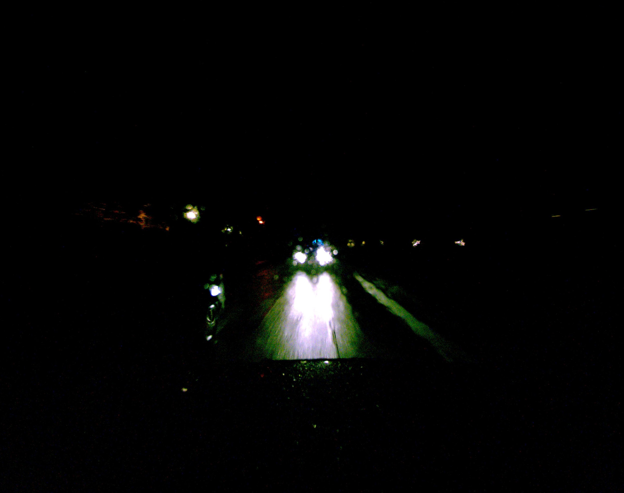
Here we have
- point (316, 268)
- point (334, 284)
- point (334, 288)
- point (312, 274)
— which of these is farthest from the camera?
point (316, 268)

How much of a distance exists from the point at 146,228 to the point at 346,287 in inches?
894

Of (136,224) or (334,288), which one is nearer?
(334,288)

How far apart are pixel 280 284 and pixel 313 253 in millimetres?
4825

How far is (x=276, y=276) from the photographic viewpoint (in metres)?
12.3

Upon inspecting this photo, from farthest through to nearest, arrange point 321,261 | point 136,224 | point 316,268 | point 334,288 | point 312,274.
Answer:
point 136,224 > point 321,261 > point 316,268 > point 312,274 > point 334,288

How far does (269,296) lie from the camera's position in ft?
24.5

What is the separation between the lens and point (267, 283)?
10.1 metres

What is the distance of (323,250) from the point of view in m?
14.9

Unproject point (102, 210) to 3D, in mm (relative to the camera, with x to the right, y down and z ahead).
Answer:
(-15200, -2759, 15784)

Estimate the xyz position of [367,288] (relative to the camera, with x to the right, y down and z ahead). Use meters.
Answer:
(1.89, 1.39, 7.72)

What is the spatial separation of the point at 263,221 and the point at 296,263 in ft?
36.2

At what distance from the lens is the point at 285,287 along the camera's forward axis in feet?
29.2

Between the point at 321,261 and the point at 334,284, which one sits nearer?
the point at 334,284

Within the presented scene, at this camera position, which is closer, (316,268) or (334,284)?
(334,284)

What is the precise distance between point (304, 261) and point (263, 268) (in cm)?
466

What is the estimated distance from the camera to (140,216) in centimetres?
2081

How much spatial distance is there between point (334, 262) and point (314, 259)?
5.05m

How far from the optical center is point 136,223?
2034 centimetres

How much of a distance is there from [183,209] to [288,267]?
6661 centimetres

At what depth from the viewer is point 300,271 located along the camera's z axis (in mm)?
14535

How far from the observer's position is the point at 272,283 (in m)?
10.1

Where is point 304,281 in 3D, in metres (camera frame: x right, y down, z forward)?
(-0.43, 1.54, 10.48)
